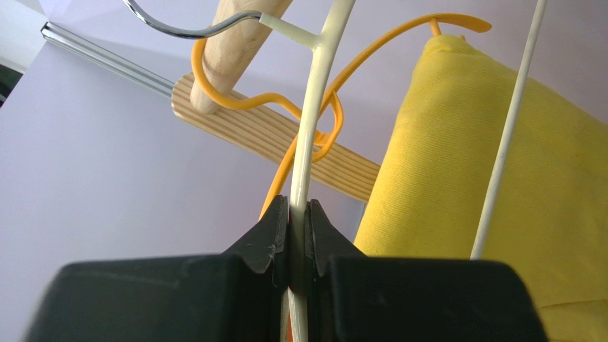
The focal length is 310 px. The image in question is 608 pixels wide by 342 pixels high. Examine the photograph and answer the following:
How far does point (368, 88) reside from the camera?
1.824 feet

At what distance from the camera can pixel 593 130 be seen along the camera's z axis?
276 mm

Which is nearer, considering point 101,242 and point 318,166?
point 318,166

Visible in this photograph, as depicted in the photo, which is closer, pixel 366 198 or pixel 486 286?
pixel 486 286

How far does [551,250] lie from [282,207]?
25.4 centimetres

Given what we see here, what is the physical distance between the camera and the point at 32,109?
0.683 metres

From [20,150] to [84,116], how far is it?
0.472 ft

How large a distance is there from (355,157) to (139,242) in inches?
25.05

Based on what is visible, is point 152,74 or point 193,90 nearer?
point 193,90

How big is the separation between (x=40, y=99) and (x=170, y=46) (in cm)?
33.6

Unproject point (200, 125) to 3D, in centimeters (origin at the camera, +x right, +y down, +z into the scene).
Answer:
(-9.2, -4.1, 28.0)

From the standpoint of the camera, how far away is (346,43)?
47.2cm

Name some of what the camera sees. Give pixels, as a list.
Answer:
- orange hanger (335, 114)

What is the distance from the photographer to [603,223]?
0.267 meters

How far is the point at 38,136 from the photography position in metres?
0.683

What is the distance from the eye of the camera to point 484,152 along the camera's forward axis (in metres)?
0.240

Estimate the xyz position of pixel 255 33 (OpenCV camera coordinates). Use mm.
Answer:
(-22, -66, 147)

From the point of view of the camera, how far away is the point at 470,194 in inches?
9.29
